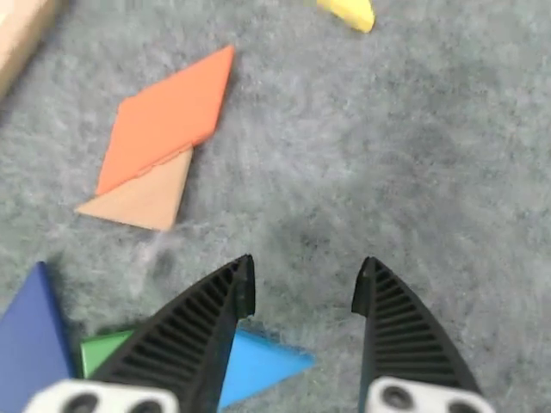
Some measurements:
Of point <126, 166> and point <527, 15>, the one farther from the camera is point <527, 15>.
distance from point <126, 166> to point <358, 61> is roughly 10.8 cm
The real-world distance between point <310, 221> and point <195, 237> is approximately 4.8 cm.
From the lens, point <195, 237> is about 15.8 cm away.
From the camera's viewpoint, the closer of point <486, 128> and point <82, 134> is point <82, 134>.
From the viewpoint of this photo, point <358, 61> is 17.3 cm away.
